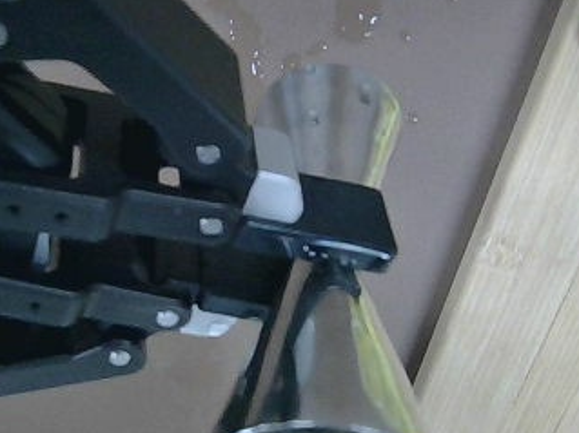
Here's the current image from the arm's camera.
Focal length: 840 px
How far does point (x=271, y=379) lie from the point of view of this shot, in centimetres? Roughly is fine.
~15 centimetres.
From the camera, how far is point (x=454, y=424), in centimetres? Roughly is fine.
~40 centimetres.
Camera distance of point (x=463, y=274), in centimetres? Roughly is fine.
~37 centimetres.
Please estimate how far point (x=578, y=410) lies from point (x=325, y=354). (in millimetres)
~272 millimetres.
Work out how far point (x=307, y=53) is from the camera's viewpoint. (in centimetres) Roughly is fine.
~35 centimetres.
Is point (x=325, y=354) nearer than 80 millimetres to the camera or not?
No.
